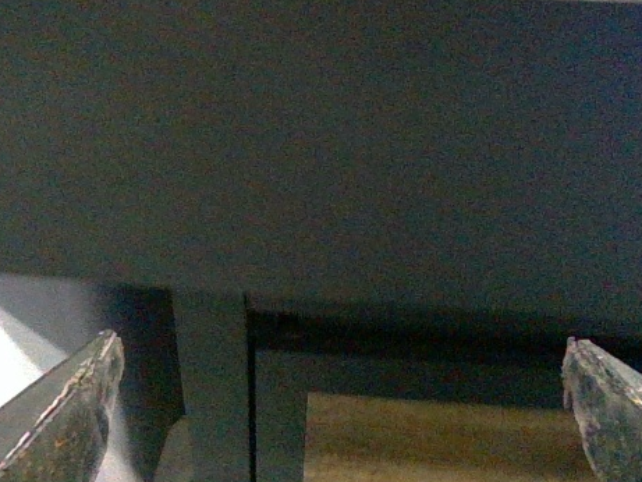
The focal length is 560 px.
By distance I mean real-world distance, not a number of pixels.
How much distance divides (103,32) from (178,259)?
89mm

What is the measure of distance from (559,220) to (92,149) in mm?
173

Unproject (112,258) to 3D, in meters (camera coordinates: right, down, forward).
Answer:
(-0.084, 0.007, 0.220)

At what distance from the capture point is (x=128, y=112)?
18.9 cm

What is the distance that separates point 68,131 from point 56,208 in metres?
0.033

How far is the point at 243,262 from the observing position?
8.70 inches

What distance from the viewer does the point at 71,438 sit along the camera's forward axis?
8.1cm

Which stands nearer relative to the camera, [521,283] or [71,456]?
[71,456]

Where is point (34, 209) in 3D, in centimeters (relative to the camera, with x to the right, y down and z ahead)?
(-11.2, -1.2, 21.0)

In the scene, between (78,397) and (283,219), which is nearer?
(78,397)

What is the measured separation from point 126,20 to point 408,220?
0.120m

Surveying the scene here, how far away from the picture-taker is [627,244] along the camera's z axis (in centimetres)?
21.4

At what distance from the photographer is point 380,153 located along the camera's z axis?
0.646ft

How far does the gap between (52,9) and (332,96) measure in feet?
0.310

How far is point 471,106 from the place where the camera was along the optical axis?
7.39 inches

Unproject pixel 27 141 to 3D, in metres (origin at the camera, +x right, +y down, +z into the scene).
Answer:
(-0.107, -0.036, 0.196)

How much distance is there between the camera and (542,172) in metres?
0.200

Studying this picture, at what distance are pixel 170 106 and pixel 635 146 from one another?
16.0cm

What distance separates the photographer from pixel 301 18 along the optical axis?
0.174 m

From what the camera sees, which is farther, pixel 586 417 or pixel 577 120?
pixel 577 120

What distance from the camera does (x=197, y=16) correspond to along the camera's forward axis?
0.172 meters
